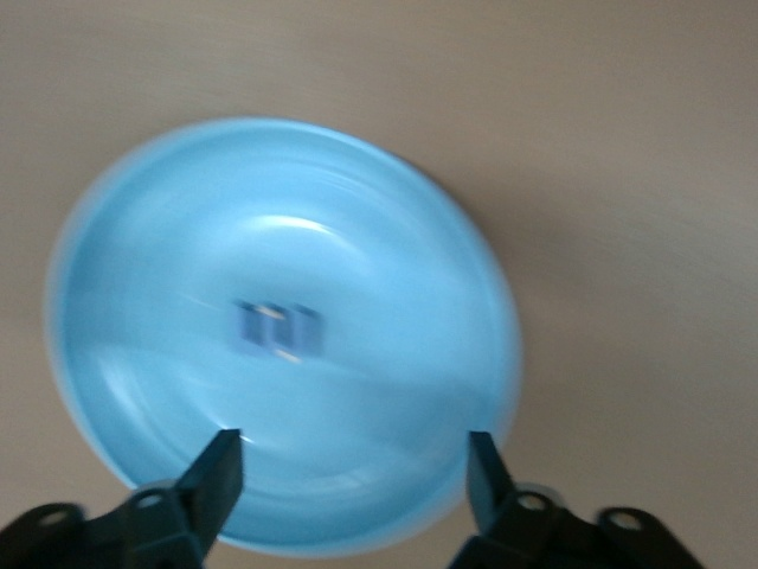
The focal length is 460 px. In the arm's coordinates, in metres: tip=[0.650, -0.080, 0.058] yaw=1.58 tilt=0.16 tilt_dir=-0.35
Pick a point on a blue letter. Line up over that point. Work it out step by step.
Blue letter: at (281, 328)
Spot straight below the gripper: (367, 393)
Gap right in the picture: about -0.039 m
Gap up in the picture: about 0.033 m
Picture right, in the arm's axes = (cos(yaw), sin(yaw)) = (cos(1.58), sin(1.58)) = (-0.009, 1.000)
Picture up, in the arm's axes = (-sin(yaw), cos(yaw)) = (-1.000, -0.009)
Move = gap right * picture right + gap up * picture up = -0.039 * (-0.009, 1.000) + 0.033 * (-1.000, -0.009) = (-0.033, -0.039) m
Target = tip + move = (0.650, -0.080) + (-0.033, -0.039) = (0.617, -0.119) m
Length of the move = sqrt((-0.033)^2 + (-0.039)^2) = 0.051 m
Lined up to begin with (within 0.02 m)? 0.051 >= 0.02, so no
